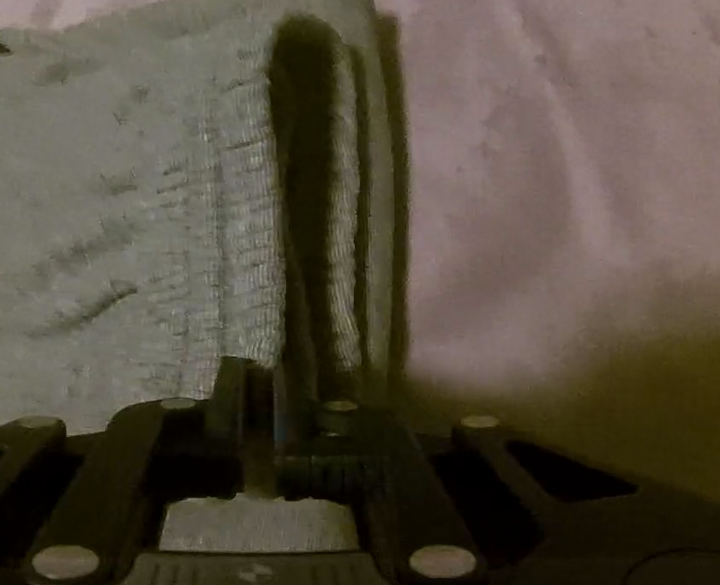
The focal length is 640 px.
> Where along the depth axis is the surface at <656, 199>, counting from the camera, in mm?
~226 mm.
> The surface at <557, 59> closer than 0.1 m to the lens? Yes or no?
No.
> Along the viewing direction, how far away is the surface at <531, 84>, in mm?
~250 mm.
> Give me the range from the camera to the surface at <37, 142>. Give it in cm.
~19.7 cm.
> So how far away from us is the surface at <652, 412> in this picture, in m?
~0.202 m.
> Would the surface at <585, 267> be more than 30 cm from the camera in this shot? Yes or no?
No.
